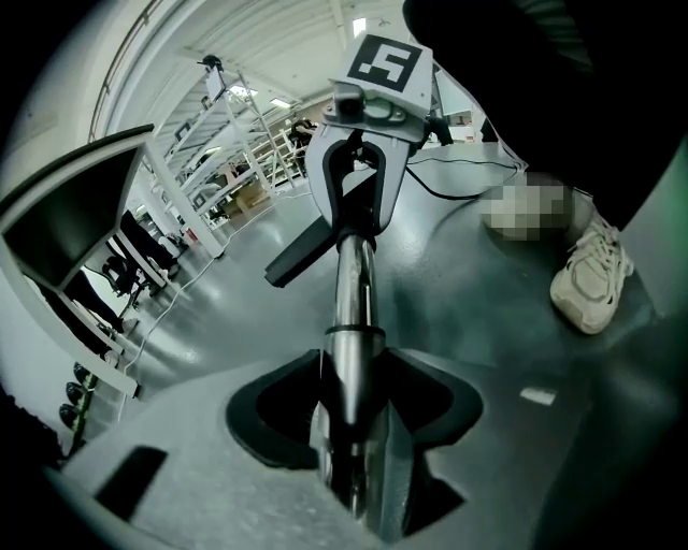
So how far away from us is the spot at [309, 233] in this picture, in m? 0.205 m
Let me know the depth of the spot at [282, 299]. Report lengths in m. 0.317 m
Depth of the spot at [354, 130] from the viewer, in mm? 144 mm
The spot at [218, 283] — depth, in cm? 48.4 cm
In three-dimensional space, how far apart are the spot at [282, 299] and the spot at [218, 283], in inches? 14.3 in
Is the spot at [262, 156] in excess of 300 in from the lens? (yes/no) no
